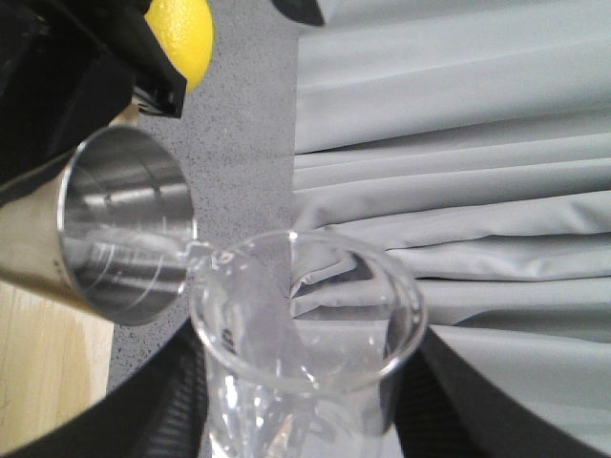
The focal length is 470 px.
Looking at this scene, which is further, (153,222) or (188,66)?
(188,66)

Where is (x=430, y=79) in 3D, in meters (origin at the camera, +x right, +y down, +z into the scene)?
(0.161, -0.185, 0.624)

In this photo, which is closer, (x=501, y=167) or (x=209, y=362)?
(x=209, y=362)

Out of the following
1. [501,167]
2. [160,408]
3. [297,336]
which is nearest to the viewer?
[160,408]

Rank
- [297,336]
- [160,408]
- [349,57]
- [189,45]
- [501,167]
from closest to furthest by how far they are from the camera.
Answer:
[160,408] < [297,336] < [189,45] < [501,167] < [349,57]

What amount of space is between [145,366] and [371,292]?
54 millimetres

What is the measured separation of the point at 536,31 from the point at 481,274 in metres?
0.343

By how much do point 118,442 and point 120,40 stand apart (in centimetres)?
13.6

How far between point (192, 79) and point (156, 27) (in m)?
0.036

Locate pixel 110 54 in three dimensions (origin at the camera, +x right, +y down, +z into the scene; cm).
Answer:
(-5.9, -4.9, 14.0)

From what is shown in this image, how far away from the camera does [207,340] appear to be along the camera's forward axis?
97mm

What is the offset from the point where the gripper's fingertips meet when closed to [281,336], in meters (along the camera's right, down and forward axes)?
(-0.008, -0.002, 0.003)

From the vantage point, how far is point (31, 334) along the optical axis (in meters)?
0.236

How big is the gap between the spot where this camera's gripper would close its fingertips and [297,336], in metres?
0.007

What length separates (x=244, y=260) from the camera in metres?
0.111

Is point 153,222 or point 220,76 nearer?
point 153,222

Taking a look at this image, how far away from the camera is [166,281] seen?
4.84 inches

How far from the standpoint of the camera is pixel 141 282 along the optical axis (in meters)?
0.122

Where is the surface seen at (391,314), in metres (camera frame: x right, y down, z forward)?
(0.022, 0.025, 0.122)

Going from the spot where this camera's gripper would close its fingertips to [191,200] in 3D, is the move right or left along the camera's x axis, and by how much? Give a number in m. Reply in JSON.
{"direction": "left", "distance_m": 0.033}

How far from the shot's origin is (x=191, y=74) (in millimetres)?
284

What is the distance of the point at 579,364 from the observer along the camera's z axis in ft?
1.645

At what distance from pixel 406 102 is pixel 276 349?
0.562 meters

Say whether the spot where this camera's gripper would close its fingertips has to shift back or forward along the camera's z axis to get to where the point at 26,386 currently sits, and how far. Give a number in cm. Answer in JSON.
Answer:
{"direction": "forward", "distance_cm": 11.4}

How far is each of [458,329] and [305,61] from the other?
0.441m

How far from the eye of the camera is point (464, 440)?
0.071m

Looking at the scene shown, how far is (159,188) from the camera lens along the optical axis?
125 millimetres
